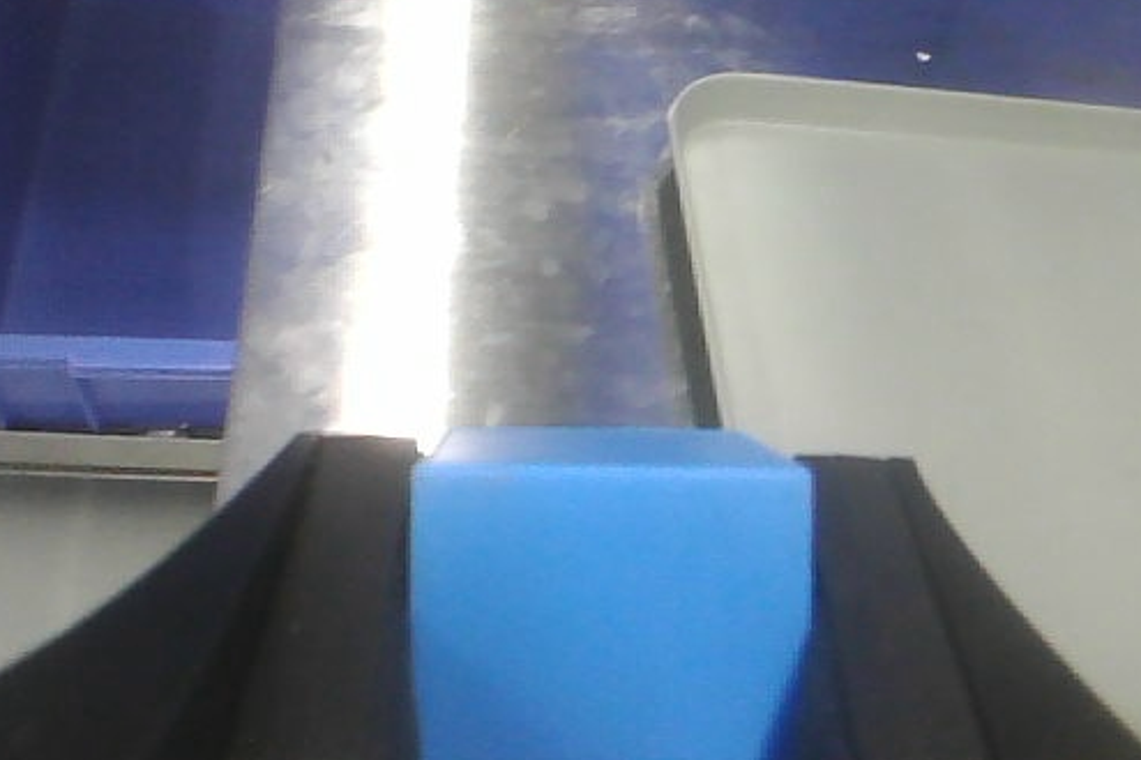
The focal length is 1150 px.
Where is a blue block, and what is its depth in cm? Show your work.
Location: (611, 579)
Endpoints: (413, 655), (803, 655)
Span in pixels = 803 - 413 = 390 px
Physical span ≈ 3.1 cm
Distance from the camera = focal length * physical span / span in pixels = 1150 * 3.1 / 390 = 9.1 cm
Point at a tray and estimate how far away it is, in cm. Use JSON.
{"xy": [1015, 404], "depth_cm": 36.1}
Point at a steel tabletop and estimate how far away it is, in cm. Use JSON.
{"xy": [485, 171], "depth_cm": 38.2}
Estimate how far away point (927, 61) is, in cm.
47.4
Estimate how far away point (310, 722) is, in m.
0.08
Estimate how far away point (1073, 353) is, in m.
0.38
